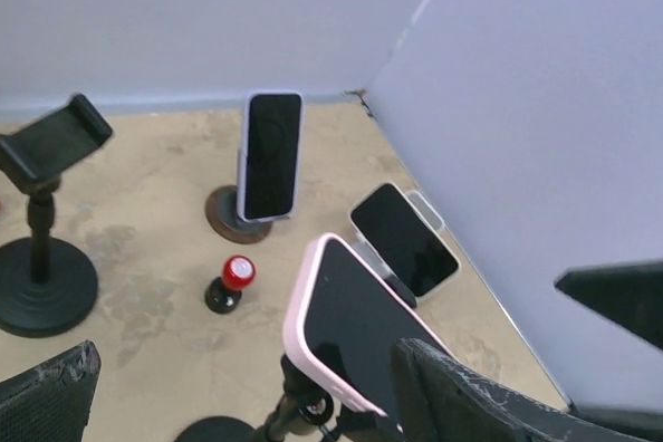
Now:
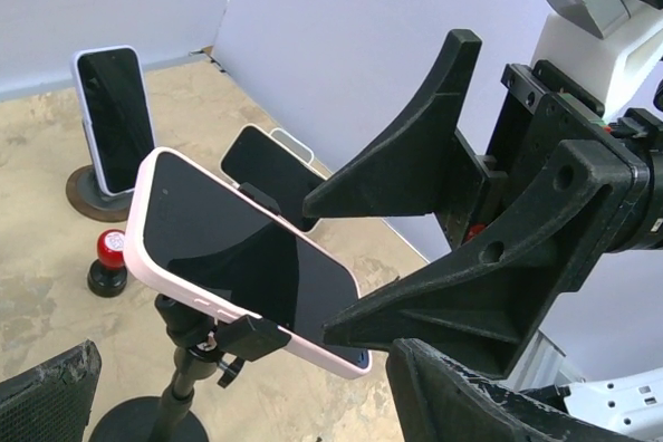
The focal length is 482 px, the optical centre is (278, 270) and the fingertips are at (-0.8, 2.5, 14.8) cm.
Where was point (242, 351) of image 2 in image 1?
[358, 438]
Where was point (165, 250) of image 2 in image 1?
[318, 336]
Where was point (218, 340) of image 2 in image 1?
[333, 422]
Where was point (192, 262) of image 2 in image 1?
[336, 350]
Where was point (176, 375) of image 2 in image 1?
[273, 420]
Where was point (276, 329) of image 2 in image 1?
[395, 429]
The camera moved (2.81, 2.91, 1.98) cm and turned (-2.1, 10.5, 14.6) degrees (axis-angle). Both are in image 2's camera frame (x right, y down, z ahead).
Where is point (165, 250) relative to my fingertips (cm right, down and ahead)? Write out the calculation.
Same point in image 1: (318, 336)
Lens distortion: small
Corrected for the turn = (318, 336) rotated by (2.1, -10.5, -14.6) degrees = (243, 317)
Parallax in x = 243 − 165 = 78 px
Pixels from centre = 243 − 278 = -35 px
Depth = (focal length × move right − pixels from centre × move ahead) ÷ parallax = (482 × 2.81 − (-35) × 1.98) ÷ 78 = (1354.42 − (-69.3)) ÷ 78 = 1423.72 ÷ 78 = 18.3 cm
Right of the camera = (x − centre x) × depth ÷ focal length = (165 − 278) × 18.3 ÷ 482 = -4.3 cm
Down from the camera = (y − centre y) × depth ÷ focal length = (250 − 270) × 18.3 ÷ 482 = -0.8 cm
From the fingertips = (right, down, depth) − fingertips = (-4.3, -0.8, 18.3) − (-0.8, 2.5, 14.8) = (-3.5, -3.3, 3.5) cm
Between the fingers? no
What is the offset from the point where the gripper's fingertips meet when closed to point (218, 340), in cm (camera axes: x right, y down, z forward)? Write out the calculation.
Same point in image 1: (333, 422)
Lens distortion: small
Corrected for the turn = (333, 422) rotated by (2.1, -10.5, -14.6) degrees = (279, 394)
Parallax in x = 279 − 218 = 61 px
Pixels from centre = 279 − 278 = 1 px
Depth = (focal length × move right − pixels from centre × move ahead) ÷ parallax = (482 × 2.81 − 1 × 1.98) ÷ 61 = (1354.42 − 1.98) ÷ 61 = 1352.44 ÷ 61 = 22.2 cm
Right of the camera = (x − centre x) × depth ÷ focal length = (218 − 278) × 22.2 ÷ 482 = -2.8 cm
Down from the camera = (y − centre y) × depth ÷ focal length = (340 − 270) × 22.2 ÷ 482 = 3.2 cm
From the fingertips = (right, down, depth) − fingertips = (-2.8, 3.2, 22.2) − (-0.8, 2.5, 14.8) = (-2.0, 0.7, 7.4) cm
Between the fingers? no
